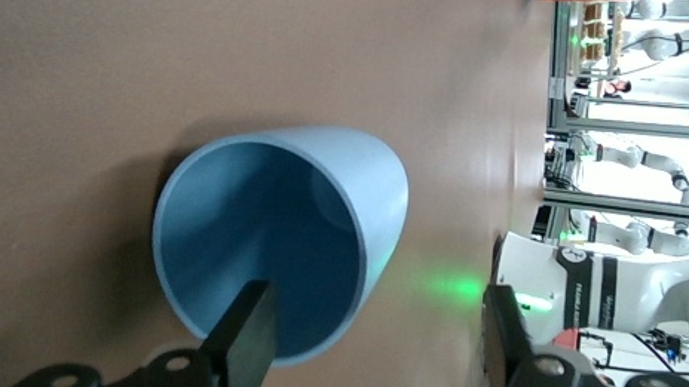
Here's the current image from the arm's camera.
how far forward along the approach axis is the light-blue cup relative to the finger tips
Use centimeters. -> 11.3
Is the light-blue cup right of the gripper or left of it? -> left
